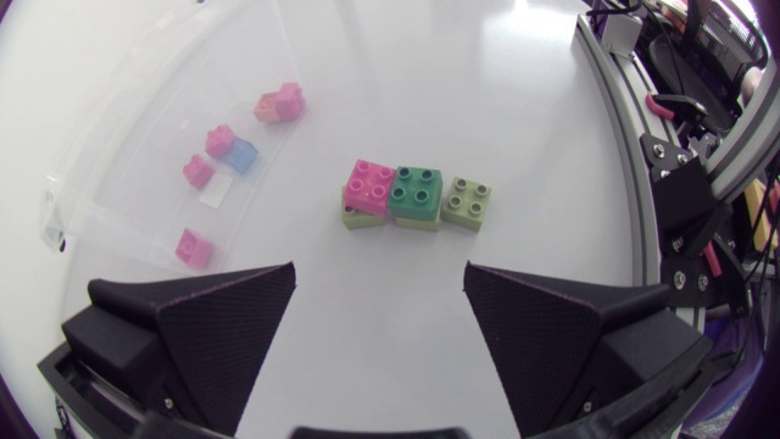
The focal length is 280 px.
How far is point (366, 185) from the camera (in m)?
0.193
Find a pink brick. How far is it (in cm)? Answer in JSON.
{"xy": [369, 182], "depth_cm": 19.5}
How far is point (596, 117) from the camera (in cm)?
23.2
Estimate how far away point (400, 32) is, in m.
0.361
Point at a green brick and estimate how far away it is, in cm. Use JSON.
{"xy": [416, 190], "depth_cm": 18.0}
